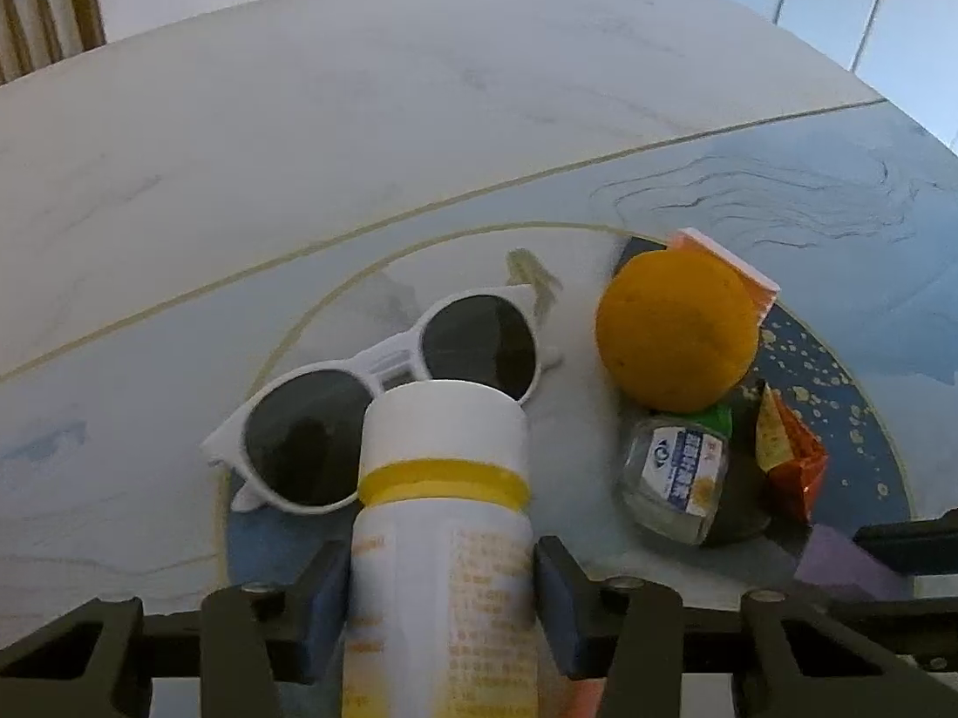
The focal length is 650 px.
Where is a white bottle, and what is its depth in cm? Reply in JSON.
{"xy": [440, 507], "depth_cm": 13.9}
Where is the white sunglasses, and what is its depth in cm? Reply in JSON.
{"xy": [310, 436], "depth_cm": 18.9}
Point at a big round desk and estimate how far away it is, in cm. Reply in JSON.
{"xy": [292, 106], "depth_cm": 32.4}
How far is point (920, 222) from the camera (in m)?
0.30
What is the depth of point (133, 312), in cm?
23.8
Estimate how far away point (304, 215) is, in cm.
27.1
